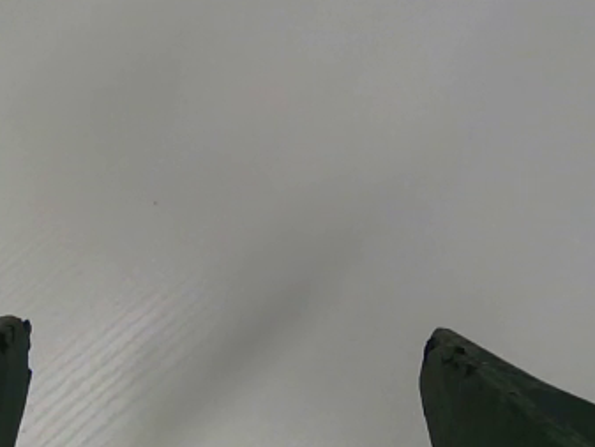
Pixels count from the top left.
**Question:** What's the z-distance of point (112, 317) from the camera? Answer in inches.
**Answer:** 13.3 inches

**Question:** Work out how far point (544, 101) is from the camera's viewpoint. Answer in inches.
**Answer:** 15.4 inches

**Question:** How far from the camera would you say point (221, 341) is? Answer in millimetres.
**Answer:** 343 millimetres

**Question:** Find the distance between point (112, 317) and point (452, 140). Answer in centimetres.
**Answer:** 20.1 centimetres

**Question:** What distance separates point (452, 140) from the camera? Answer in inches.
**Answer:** 14.9 inches

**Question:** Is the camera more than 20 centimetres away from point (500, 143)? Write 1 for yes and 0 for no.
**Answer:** 1

